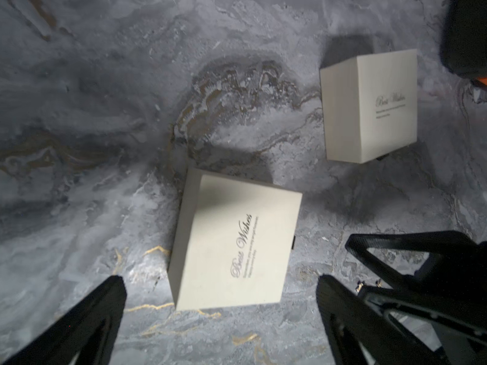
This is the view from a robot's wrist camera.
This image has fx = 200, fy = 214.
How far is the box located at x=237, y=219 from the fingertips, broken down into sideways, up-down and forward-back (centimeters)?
1.0 centimetres right / 0.3 centimetres up / 4.2 centimetres forward
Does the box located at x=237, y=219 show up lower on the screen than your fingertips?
no
